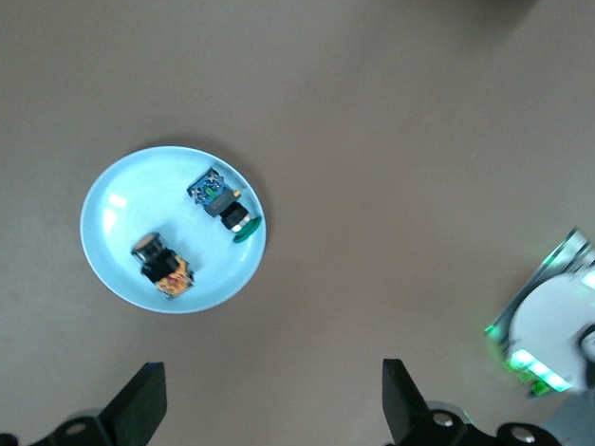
What is the distance between the camera and the plate at pixel (110, 201)?
1: 188 millimeters
2: 377 millimeters
3: 94 millimeters
4: 47 millimeters
Answer: 2: 377 millimeters
Pick the nearer of pixel (315, 284) and the orange switch at pixel (163, 267).
1: pixel (315, 284)
2: the orange switch at pixel (163, 267)
Answer: 2: the orange switch at pixel (163, 267)
Quick one: depth of the blue-teal switch at pixel (220, 200)?
1: 371 millimeters
2: 1135 millimeters
3: 538 millimeters
4: 782 millimeters
Answer: 1: 371 millimeters
Please identify which of pixel (186, 225) and pixel (340, 418) is nearest the camera.
1: pixel (186, 225)
2: pixel (340, 418)
Answer: 1: pixel (186, 225)
Range to pixel (102, 328)?
1: 606 millimeters
2: 419 millimeters
Answer: 2: 419 millimeters
How far does the blue-teal switch at pixel (220, 200) sit from the plate at pixel (110, 201)?
1: 43 millimeters
2: 71 millimeters
3: 115 millimeters
Answer: 3: 115 millimeters
What distance is there between pixel (186, 225) and the orange switch at pixel (163, 267)?
1: 83 millimeters
2: 134 millimeters
3: 51 millimeters
4: 32 millimeters
Answer: 3: 51 millimeters
